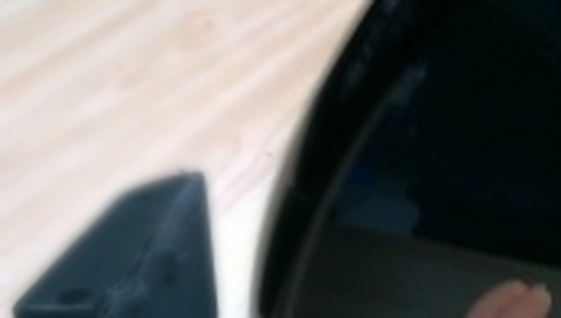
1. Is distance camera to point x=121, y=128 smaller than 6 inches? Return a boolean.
False
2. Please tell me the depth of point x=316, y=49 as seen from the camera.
14 inches.
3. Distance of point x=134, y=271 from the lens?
3 inches.
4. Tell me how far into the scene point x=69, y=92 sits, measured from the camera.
13 inches.
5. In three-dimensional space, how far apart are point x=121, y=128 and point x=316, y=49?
4 inches.
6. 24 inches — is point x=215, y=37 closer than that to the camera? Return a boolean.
True
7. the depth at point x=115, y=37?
14 inches.
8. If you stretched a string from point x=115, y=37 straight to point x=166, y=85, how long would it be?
2 inches.
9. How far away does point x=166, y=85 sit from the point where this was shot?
13 inches.
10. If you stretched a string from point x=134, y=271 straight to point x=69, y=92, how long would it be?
10 inches.
